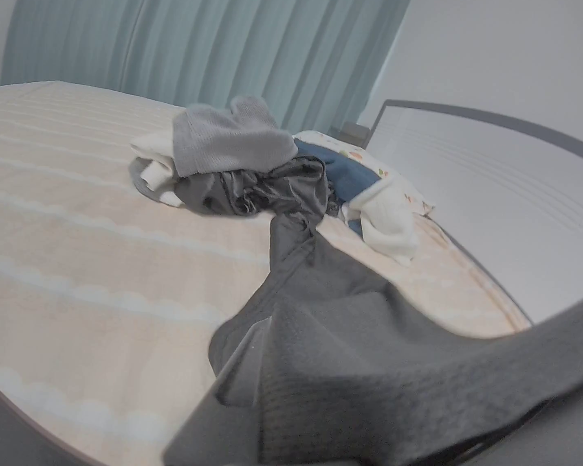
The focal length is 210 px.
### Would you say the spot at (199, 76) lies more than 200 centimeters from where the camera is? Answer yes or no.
no

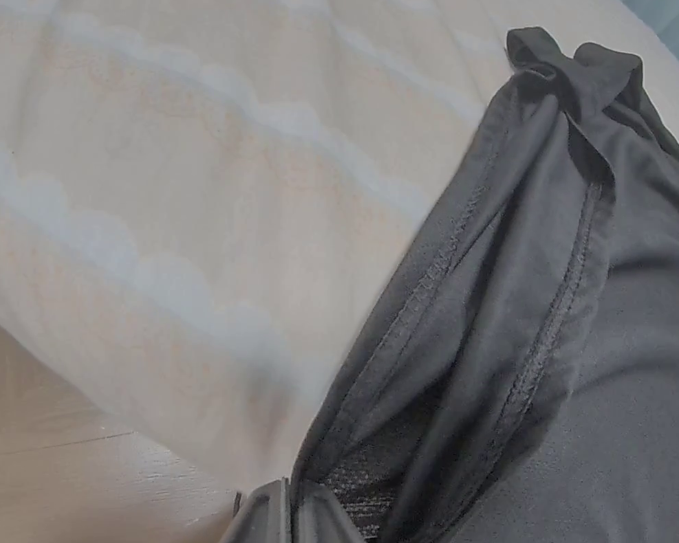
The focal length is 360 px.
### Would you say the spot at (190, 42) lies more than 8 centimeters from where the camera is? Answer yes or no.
yes

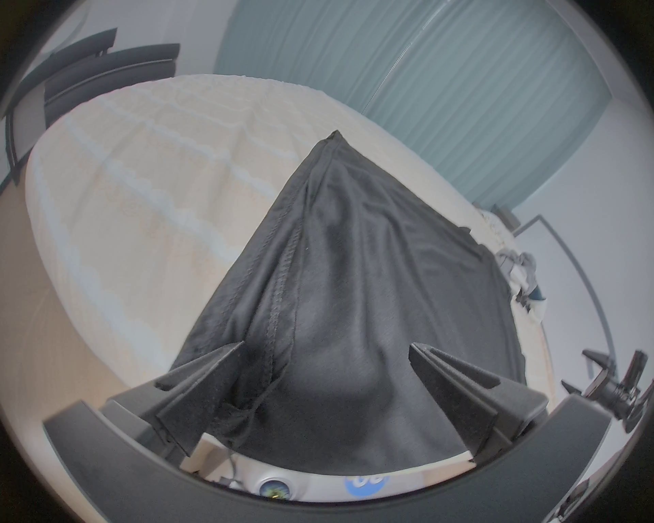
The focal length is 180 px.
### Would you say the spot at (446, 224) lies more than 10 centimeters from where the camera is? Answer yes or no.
yes

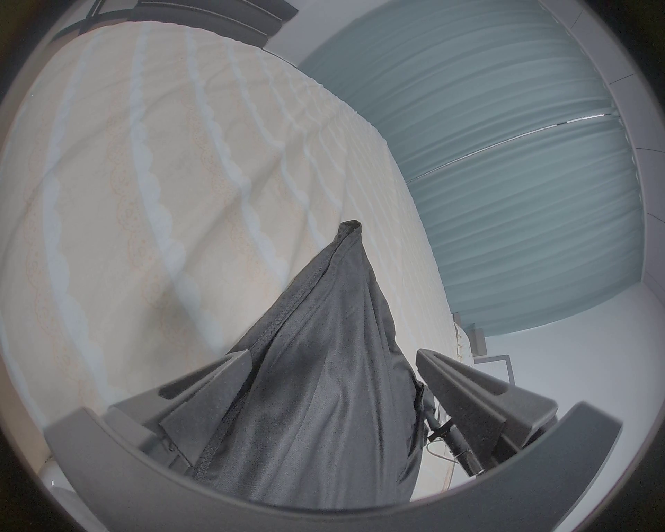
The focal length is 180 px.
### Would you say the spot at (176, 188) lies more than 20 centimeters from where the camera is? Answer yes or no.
no

